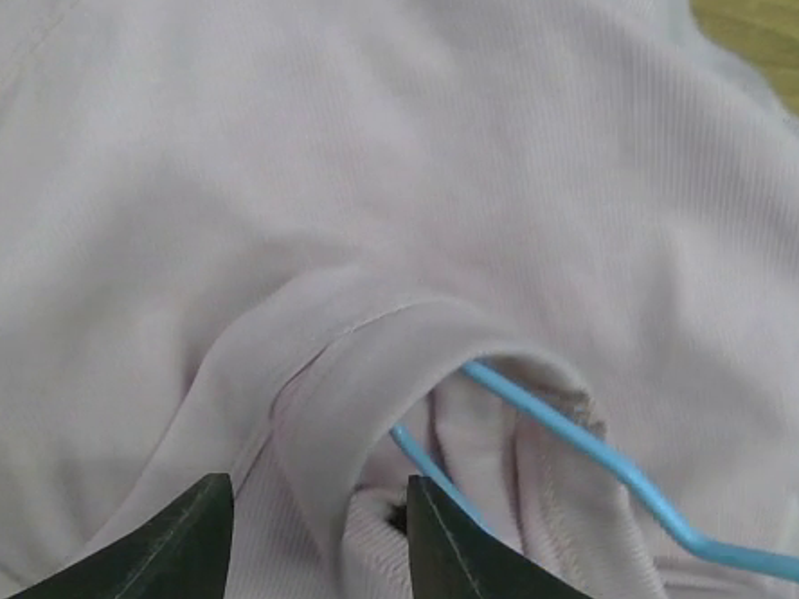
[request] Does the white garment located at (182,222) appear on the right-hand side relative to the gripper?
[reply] no
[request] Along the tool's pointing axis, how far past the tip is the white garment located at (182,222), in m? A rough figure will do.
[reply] Close to 0.06 metres.
